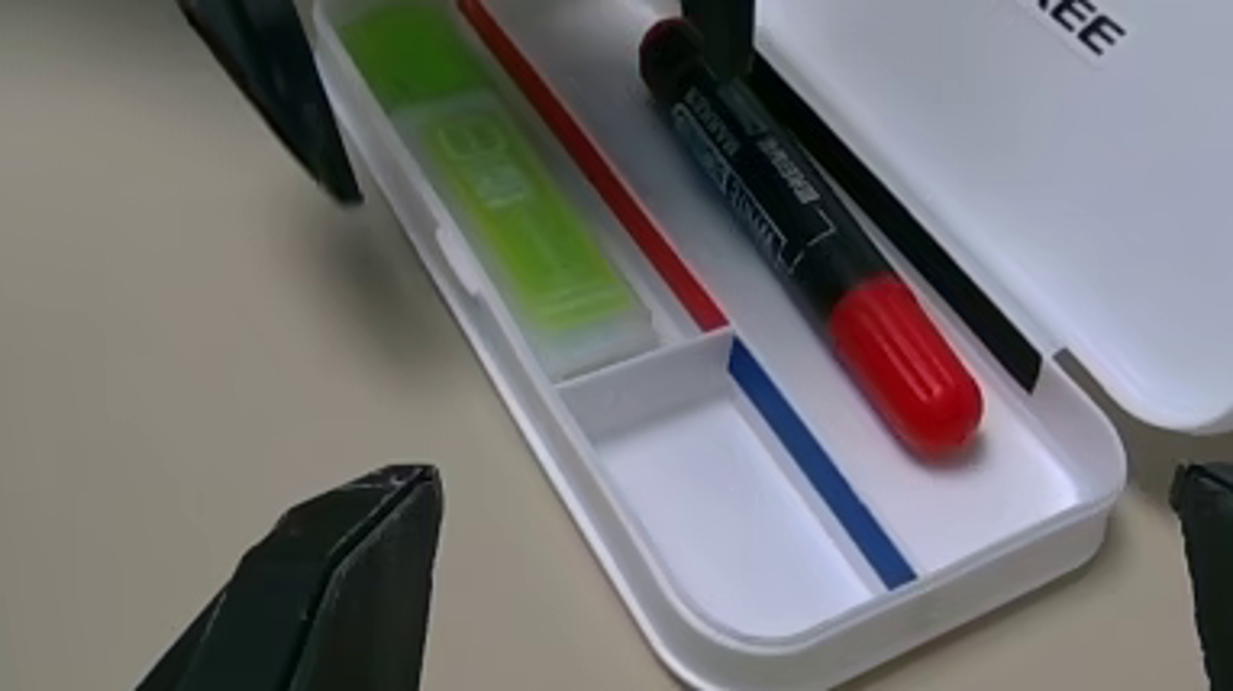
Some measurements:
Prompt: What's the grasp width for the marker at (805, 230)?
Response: Around 17mm.

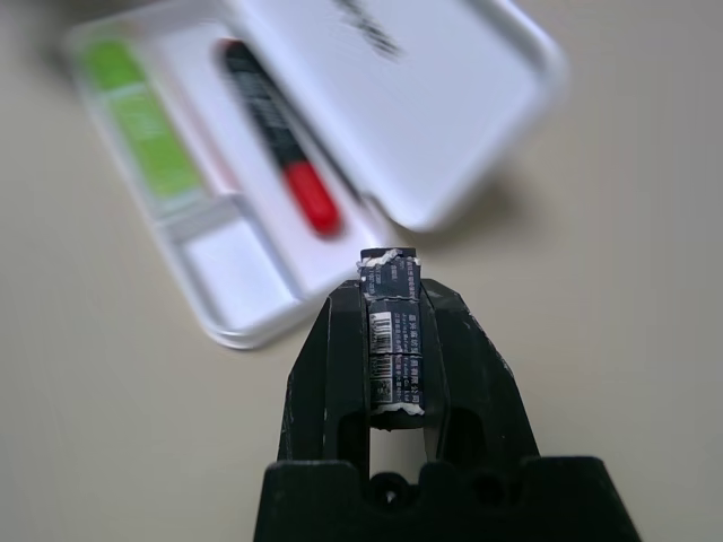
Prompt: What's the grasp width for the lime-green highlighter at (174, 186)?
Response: Around 23mm.

